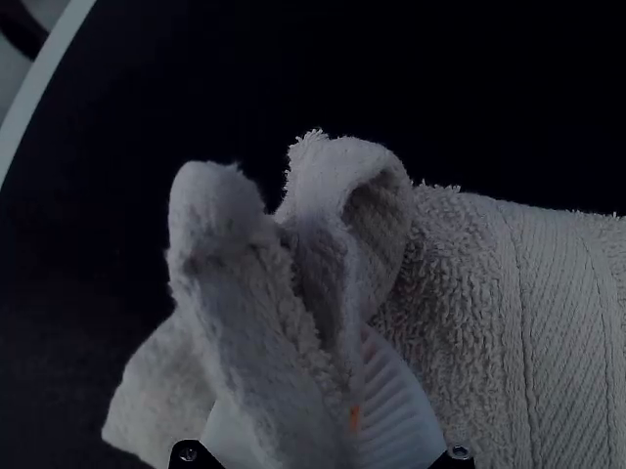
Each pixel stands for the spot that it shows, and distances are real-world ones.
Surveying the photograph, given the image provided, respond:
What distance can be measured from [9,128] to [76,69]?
0.766 ft

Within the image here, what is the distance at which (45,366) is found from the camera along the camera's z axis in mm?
343

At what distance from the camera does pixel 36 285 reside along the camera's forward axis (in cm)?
38.9

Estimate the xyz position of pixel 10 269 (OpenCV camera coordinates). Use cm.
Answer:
(-29.6, 2.4, 43.6)

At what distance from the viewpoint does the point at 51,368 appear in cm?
33.8

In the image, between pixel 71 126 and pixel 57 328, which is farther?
pixel 71 126

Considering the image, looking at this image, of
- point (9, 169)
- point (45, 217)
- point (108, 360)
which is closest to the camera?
point (108, 360)

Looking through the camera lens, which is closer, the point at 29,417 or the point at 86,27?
the point at 29,417

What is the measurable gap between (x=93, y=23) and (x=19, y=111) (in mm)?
204

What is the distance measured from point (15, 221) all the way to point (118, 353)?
26.9 centimetres

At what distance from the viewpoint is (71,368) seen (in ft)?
1.058

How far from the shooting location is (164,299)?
29.3cm

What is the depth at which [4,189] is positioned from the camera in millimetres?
524

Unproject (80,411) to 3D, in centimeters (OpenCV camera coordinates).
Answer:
(-15.5, 10.8, 30.2)

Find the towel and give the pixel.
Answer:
[489,322]

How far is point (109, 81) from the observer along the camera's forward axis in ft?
1.483

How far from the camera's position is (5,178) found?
53.8 centimetres

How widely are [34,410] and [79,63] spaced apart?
15.30 inches
